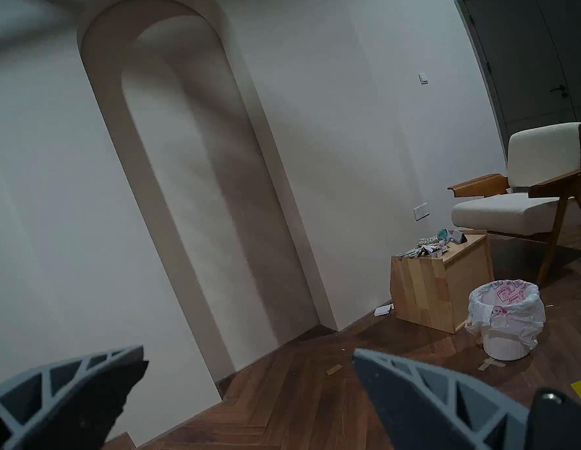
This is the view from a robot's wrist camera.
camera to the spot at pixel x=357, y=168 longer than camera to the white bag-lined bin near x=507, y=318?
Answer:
yes
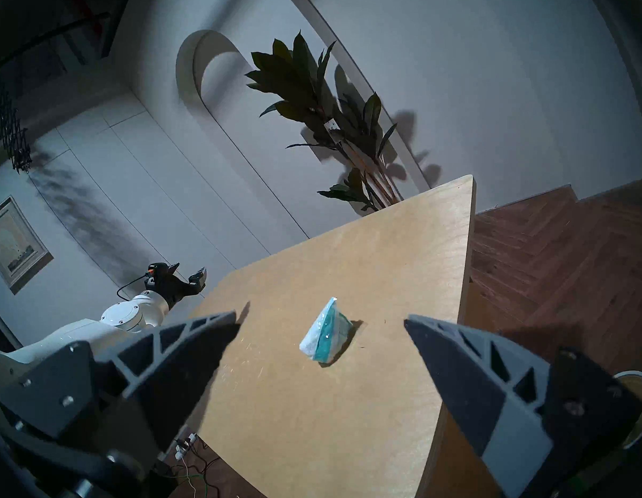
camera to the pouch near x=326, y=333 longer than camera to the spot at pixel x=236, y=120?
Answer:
no
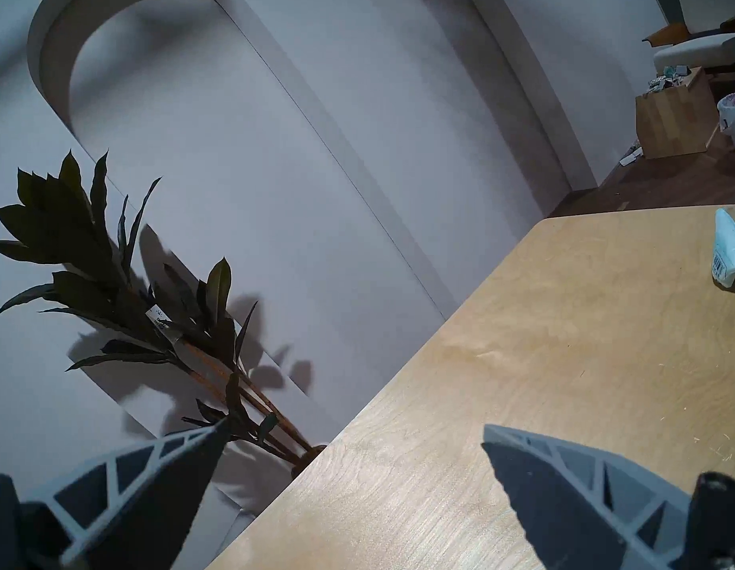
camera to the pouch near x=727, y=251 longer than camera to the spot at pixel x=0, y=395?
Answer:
no
